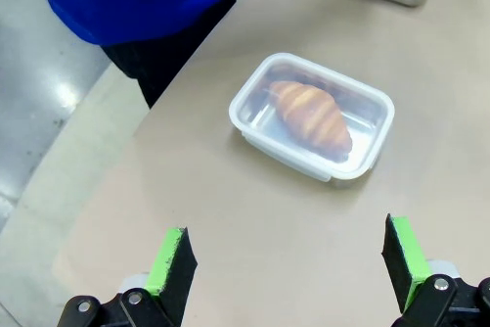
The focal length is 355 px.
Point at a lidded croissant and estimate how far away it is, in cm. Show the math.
Position in the image: (309, 116)
Edges: (287, 81), (343, 161)
Span in pixels = √((343 - 287)² + (161 - 81)²) = 98 px
Physical span ≈ 13.5 cm
Depth = focal length × physical span / span in pixels = 355 × 13.5 / 98 = 48.9 cm
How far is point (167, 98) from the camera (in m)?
0.536
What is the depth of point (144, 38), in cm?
54.4
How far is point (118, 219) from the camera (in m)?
0.441
